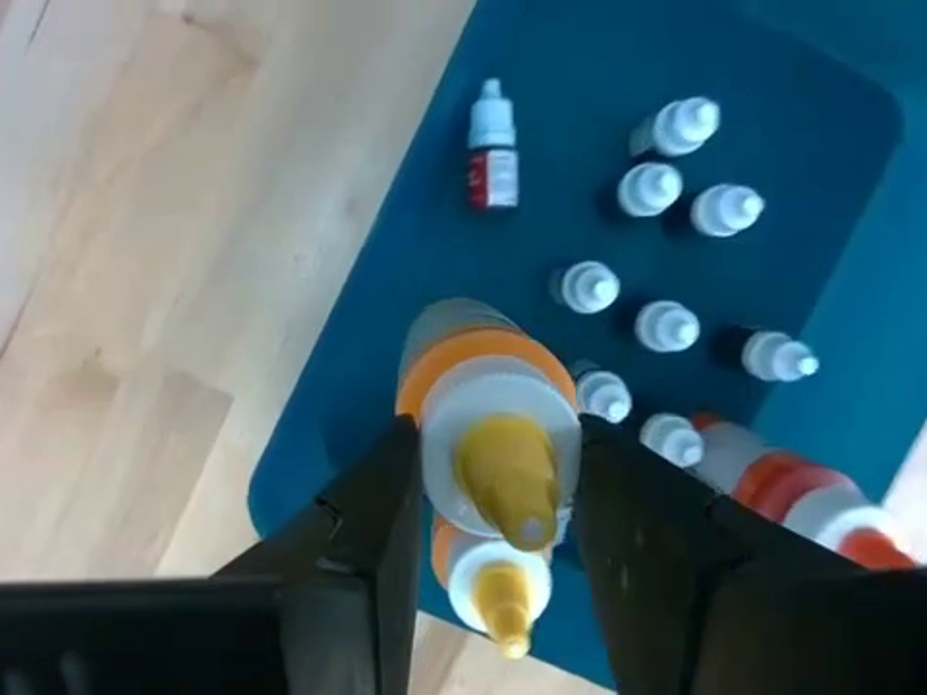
Which direction on screen, down or up, brings the yellow cap seen at (505, 452) to the blue tray seen at (591, 66)?
=> up
Can you confirm whether the yellow cap seen at (505, 452) is narrower than 30 mm? Answer yes or no.
=> yes
Does the yellow cap seen at (505, 452) lie farther from the camera than the blue tray seen at (591, 66), or closer to it?
=> closer
